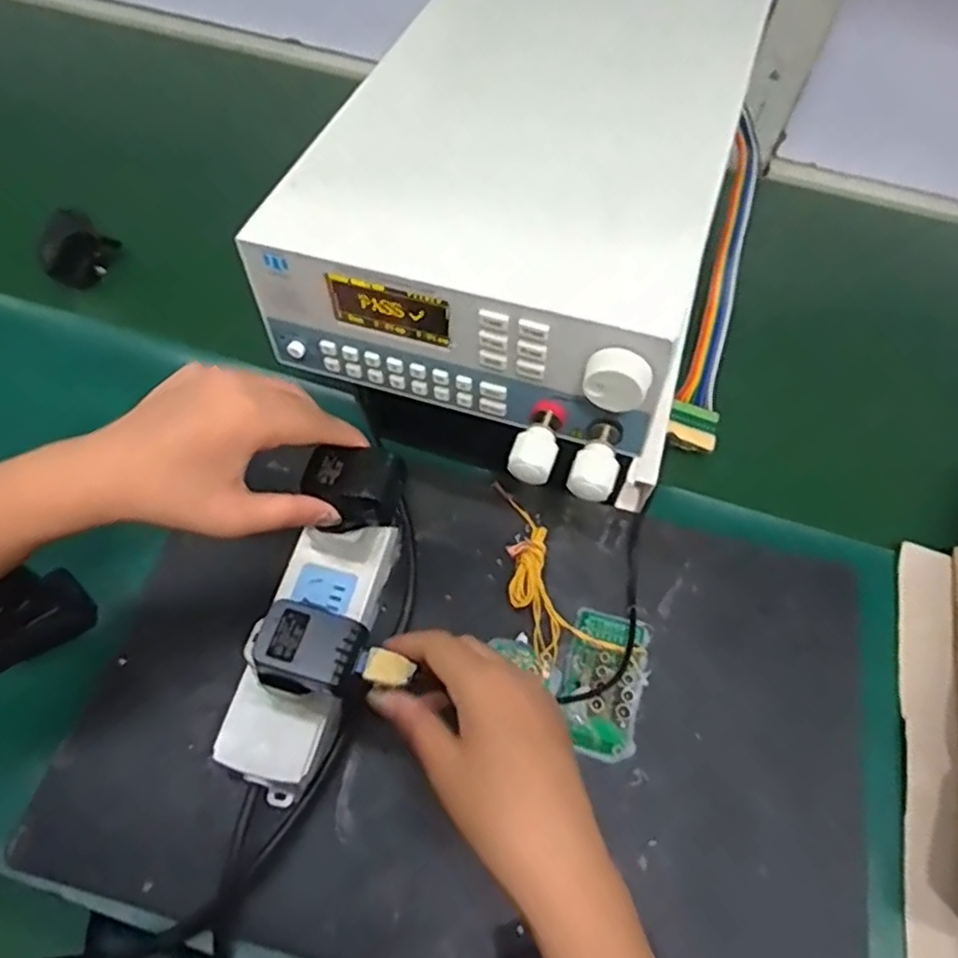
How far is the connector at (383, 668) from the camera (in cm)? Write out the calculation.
Endpoints: (362, 658), (410, 682)
True size ≈ 2.6 cm
Apparent size = √((410 − 362)² + (682 − 658)²) = 54 px
Focal length ≈ 720 px
Depth = focal length × true size ÷ apparent size = 720 × 2.6 ÷ 54 = 34.7 cm
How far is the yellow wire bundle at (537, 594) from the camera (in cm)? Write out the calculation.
Endpoints: (495, 482), (605, 652)
True size ≈ 12.7 cm
Apparent size = √((605 − 495)² + (652 − 482)²) = 202 px
Depth = focal length × true size ÷ apparent size = 720 × 12.7 ÷ 202 = 45.3 cm
